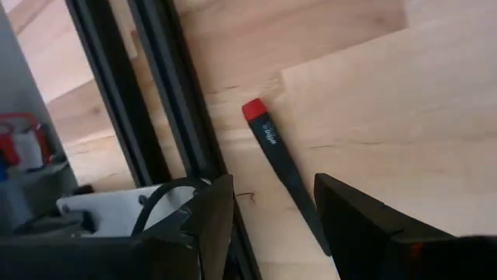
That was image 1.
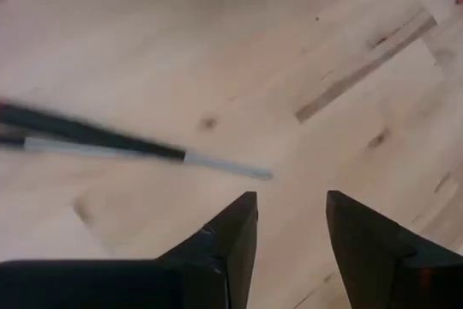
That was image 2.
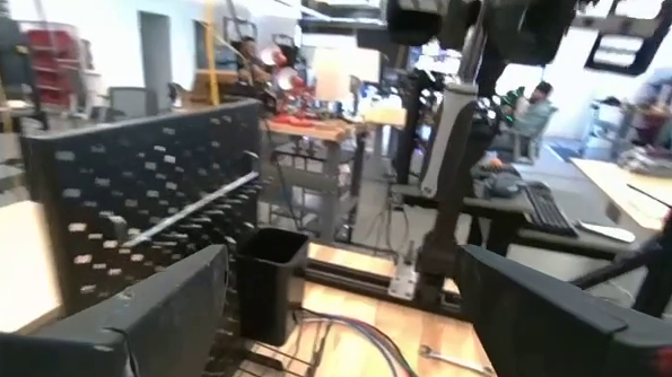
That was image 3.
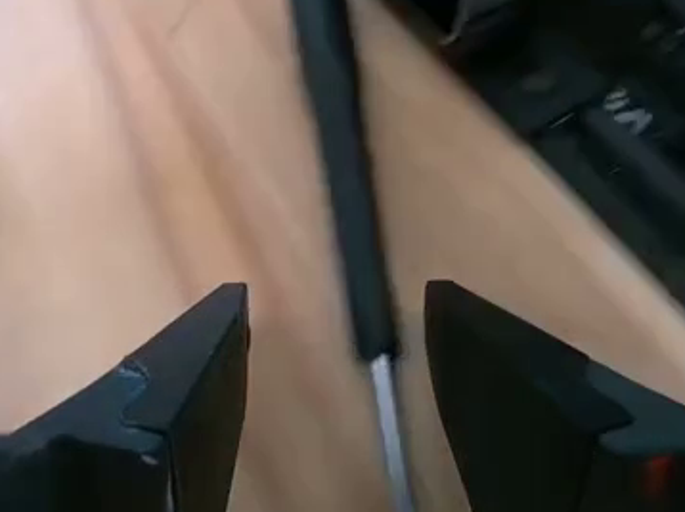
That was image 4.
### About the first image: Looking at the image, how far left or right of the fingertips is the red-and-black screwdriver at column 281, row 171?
0.9 cm right

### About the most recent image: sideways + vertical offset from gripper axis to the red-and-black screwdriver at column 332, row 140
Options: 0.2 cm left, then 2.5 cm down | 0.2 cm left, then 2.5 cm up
0.2 cm left, then 2.5 cm up

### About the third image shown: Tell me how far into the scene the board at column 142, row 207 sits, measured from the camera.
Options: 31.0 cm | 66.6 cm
31.0 cm

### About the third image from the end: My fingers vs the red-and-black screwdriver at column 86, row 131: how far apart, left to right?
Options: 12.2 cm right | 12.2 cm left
12.2 cm left

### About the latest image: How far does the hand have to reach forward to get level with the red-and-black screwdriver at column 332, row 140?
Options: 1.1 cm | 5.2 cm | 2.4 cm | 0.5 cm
2.4 cm

